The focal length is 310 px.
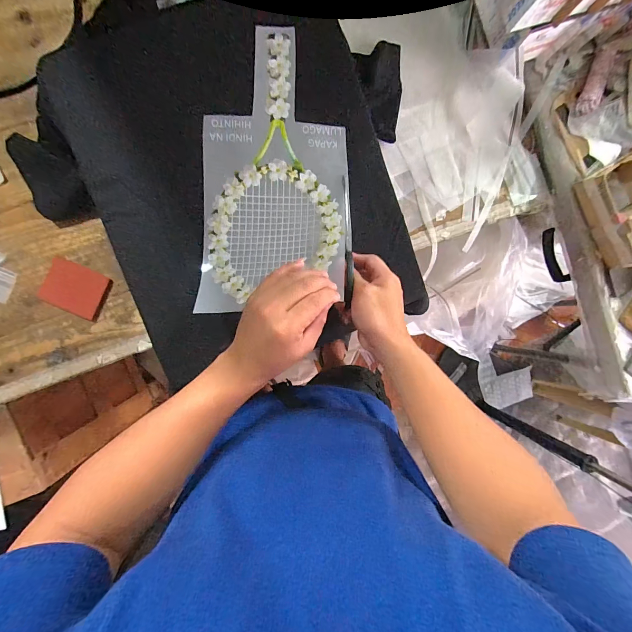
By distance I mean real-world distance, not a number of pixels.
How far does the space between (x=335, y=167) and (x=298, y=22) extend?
7.58 inches

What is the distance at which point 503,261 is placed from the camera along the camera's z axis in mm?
898

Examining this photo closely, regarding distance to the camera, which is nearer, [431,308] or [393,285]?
[393,285]

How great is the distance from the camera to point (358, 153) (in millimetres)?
434

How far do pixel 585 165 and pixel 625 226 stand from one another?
134 mm

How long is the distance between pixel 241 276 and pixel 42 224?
0.378 meters

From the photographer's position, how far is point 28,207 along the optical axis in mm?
507

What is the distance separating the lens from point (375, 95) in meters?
0.532

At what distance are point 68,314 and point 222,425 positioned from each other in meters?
0.380

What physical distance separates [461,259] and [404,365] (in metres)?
0.727

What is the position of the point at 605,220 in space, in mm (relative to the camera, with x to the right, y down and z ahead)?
(515, -169, 552)

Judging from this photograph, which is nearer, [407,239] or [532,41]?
[407,239]

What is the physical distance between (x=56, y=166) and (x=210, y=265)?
0.347 metres

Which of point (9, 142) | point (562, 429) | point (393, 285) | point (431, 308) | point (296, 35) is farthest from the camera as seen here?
point (562, 429)

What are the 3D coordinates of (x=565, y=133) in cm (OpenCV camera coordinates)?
(45.5, -33.3, 56.5)

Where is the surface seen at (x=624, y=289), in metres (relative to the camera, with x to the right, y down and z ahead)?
(0.585, -0.050, 0.589)

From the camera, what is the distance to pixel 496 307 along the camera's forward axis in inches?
37.99

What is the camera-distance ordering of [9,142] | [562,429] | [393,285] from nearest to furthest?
[393,285] → [9,142] → [562,429]

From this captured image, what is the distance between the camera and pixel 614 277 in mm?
586

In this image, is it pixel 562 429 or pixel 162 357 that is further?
pixel 562 429

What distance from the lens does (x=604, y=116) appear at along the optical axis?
585 millimetres

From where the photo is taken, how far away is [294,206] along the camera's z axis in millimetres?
426

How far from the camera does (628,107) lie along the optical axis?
585mm
